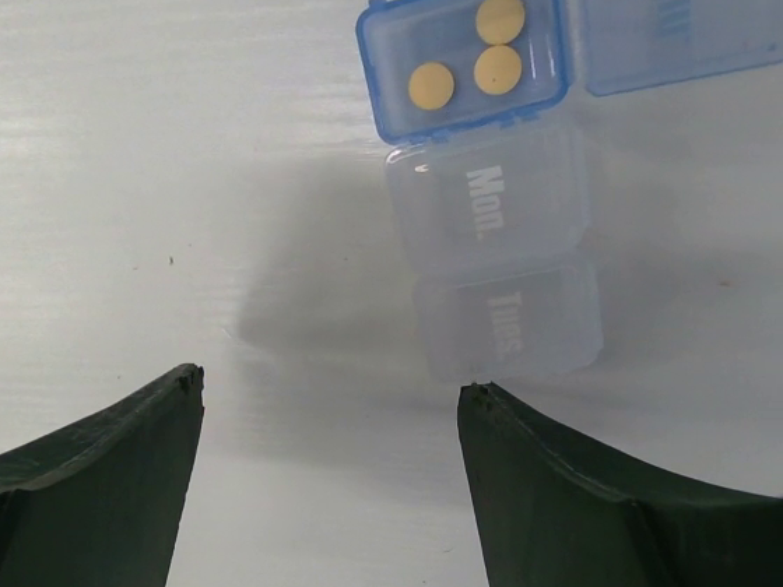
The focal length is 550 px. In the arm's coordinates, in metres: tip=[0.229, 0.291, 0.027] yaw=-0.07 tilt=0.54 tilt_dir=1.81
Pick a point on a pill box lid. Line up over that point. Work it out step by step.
Pill box lid: pixel (664, 24)
Spot straight below the gripper: (337, 361)
Error right in the image ~ 0.071 m
Error up in the image ~ 0.087 m
Image right, in the arm's axes = (cos(yaw), sin(yaw)) = (cos(-0.07), sin(-0.07)) = (0.998, -0.070)
Image up, in the arm's axes = (-sin(yaw), cos(yaw)) = (0.070, 0.998)
Move = error right * image right + error up * image up = 0.071 * (0.998, -0.070) + 0.087 * (0.070, 0.998) = (0.077, 0.082) m
Target = tip + move = (0.229, 0.291) + (0.077, 0.082) = (0.306, 0.373) m
Distance to move = sqrt(0.077**2 + 0.082**2) = 0.112 m
Lined up to begin with (within 0.02 m)? 0.112 >= 0.02, so no
